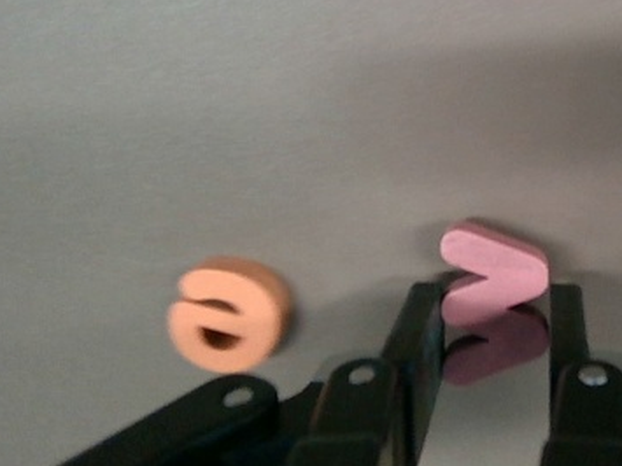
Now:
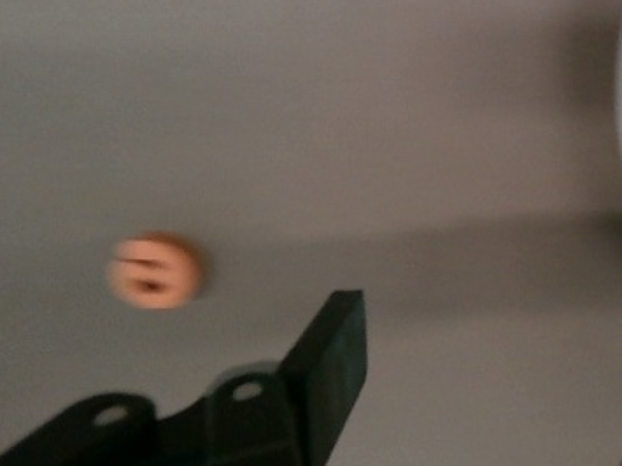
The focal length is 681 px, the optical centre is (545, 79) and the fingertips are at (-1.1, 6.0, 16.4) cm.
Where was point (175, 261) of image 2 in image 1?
[253, 302]
